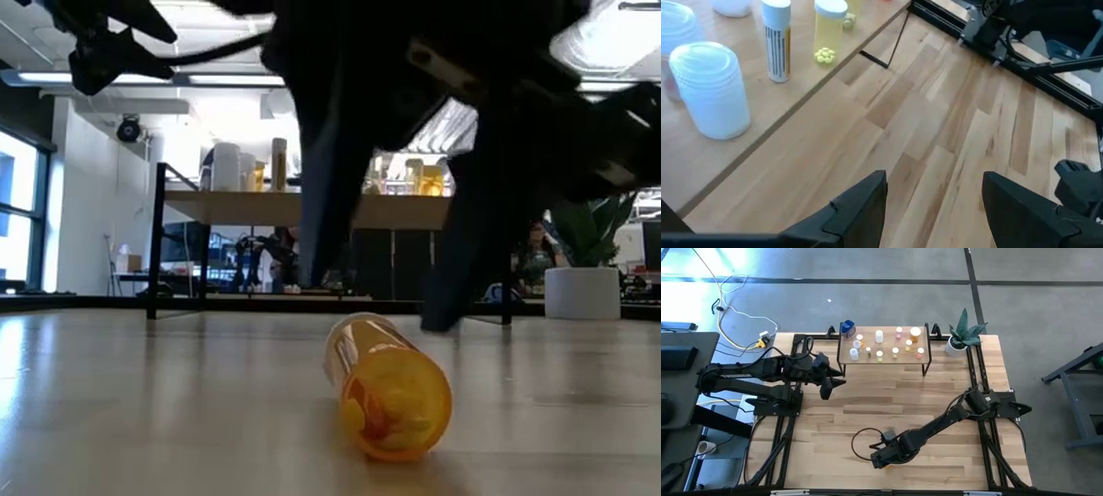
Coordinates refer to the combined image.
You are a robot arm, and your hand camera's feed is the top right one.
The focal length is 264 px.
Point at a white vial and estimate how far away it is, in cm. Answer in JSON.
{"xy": [776, 37], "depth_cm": 19.4}
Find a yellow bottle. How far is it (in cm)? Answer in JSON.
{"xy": [830, 27], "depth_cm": 23.8}
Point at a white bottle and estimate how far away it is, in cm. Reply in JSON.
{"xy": [710, 89], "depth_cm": 14.7}
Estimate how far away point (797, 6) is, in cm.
29.8
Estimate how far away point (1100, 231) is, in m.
0.062
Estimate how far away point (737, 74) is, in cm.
16.0
